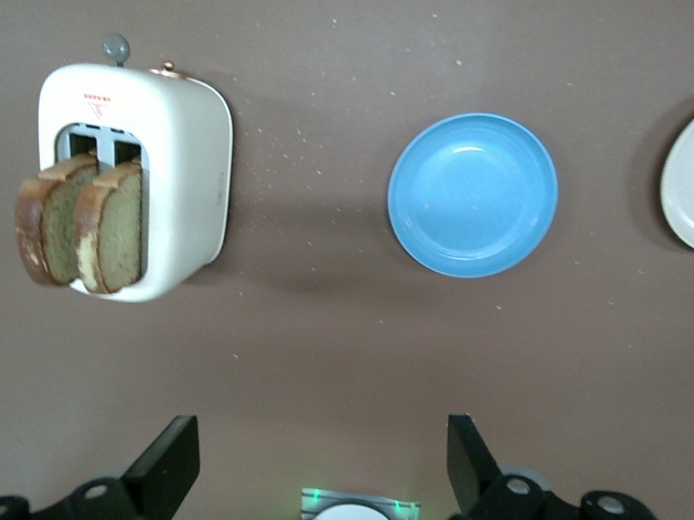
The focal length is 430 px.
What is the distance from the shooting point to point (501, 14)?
47.1 cm

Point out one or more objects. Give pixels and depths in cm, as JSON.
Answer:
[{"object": "toaster", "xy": [188, 176], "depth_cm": 41.6}]

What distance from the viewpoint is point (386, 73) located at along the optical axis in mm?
497

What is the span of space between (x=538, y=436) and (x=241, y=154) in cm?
59.0

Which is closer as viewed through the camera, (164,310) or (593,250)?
(593,250)

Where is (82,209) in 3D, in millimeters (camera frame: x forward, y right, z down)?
(329, -204, -39)

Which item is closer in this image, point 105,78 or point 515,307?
point 105,78

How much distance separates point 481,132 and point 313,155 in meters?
0.202

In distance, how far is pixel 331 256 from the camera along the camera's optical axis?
57.1cm

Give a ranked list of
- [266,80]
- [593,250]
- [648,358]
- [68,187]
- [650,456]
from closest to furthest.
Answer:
[68,187] < [266,80] < [593,250] < [648,358] < [650,456]

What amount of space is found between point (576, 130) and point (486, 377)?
0.349 metres

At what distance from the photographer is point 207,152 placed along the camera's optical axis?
45.6cm

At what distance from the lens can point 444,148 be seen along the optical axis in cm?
50.9

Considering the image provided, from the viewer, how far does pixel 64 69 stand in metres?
0.371

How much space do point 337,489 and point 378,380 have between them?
0.221 m

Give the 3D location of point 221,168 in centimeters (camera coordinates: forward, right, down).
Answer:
(49.8, -14.6, -10.7)

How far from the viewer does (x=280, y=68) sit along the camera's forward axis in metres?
0.504

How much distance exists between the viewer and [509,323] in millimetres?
583
